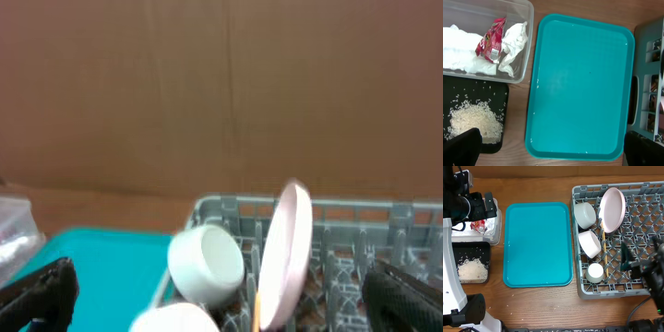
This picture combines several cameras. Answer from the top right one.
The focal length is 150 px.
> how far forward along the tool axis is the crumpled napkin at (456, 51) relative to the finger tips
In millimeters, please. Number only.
304
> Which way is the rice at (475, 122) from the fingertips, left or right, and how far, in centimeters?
left: 20.9
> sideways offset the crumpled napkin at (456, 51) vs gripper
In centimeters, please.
left: 24.6
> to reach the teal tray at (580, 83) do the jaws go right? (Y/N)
Y
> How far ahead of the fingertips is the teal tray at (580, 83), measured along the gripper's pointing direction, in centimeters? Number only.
33.6
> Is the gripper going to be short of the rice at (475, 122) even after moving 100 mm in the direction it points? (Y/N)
Y
